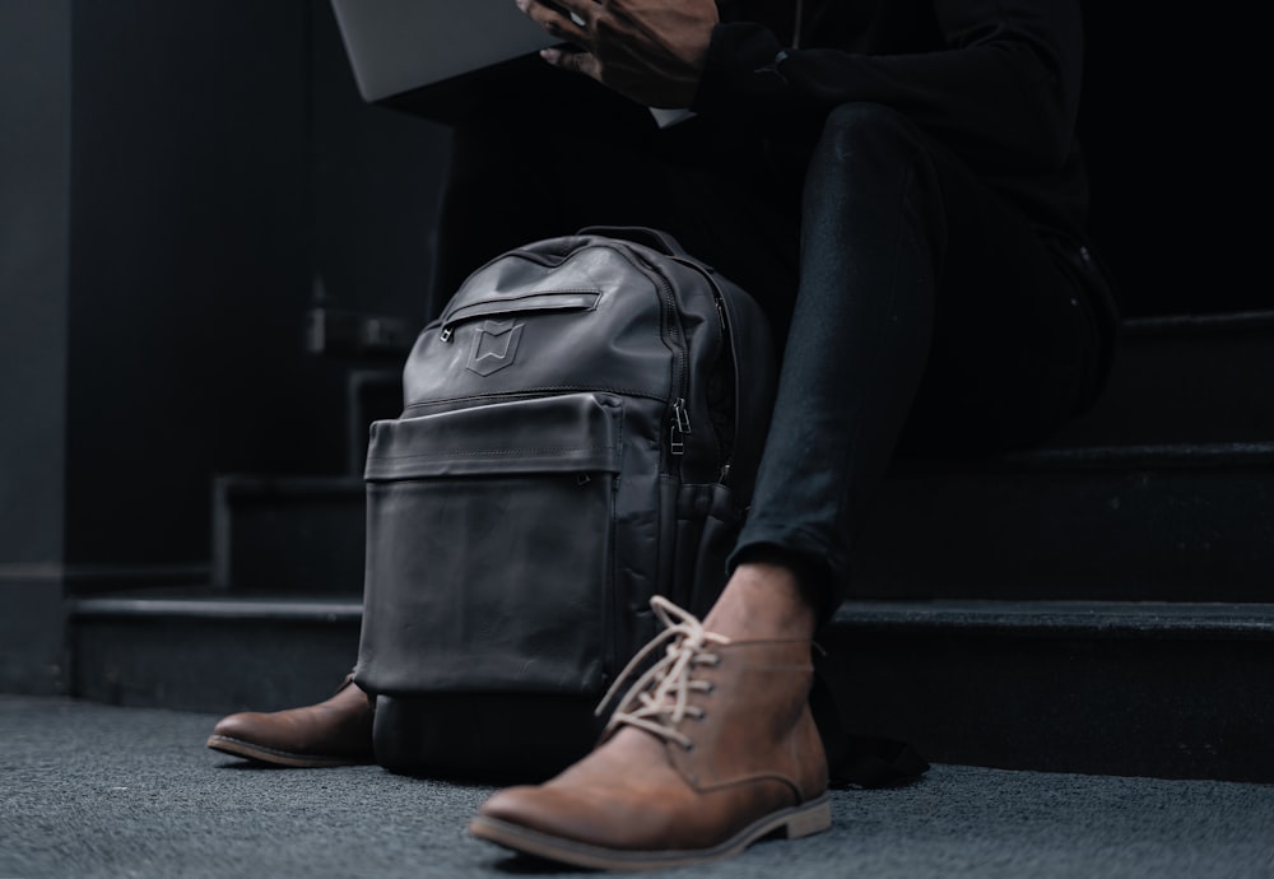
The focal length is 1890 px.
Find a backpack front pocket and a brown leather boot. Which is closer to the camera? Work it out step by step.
Backpack front pocket: pixel (492, 549), depth ≈ 156.4 cm
Brown leather boot: pixel (683, 762), depth ≈ 134.6 cm
Depths: 134.6 < 156.4
Closer to the camera: brown leather boot
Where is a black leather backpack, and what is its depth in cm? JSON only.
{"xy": [553, 494], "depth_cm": 154.4}
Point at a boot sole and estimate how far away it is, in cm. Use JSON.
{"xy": [655, 860], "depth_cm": 130.7}
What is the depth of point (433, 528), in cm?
160.0
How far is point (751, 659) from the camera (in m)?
1.392
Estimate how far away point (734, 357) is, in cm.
160.6
